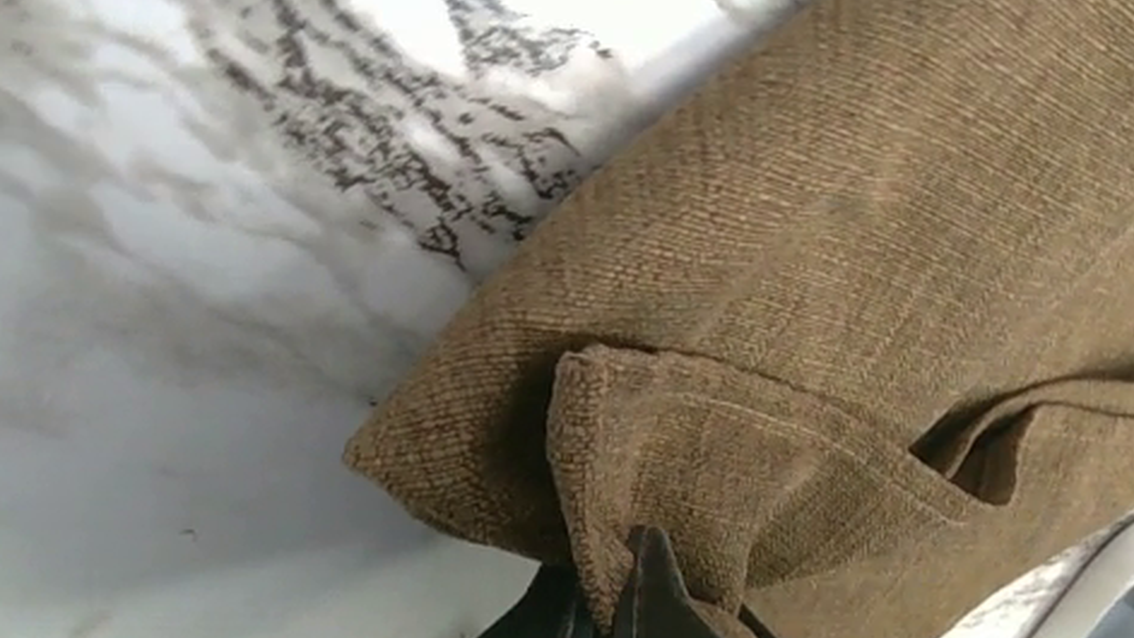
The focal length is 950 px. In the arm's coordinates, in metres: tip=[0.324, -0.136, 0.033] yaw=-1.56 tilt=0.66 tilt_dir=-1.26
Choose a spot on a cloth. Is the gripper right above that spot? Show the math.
Cloth: pixel (928, 292)
Where the gripper would land: (557, 481)
Offset right in the picture ≈ 0.077 m
Offset up in the picture ≈ 0.015 m
Picture right, in the arm's axes = (cos(yaw), sin(yaw)) = (cos(-1.56), sin(-1.56)) = (0.011, -1.000)
Picture up, in the arm's axes = (-sin(yaw), cos(yaw)) = (1.000, 0.011)
Move = offset right × picture right + offset up × picture up = 0.077 × (0.011, -1.000) + 0.015 × (1.000, 0.011) = (0.016, -0.077) m
Target = tip + move = (0.324, -0.136) + (0.016, -0.077) = (0.340, -0.213) m
Length of the move = √(0.016² + (-0.077)²) = 0.079 m
Lined up (within 0.02 m)? 0.079 ≥ 0.02, so no
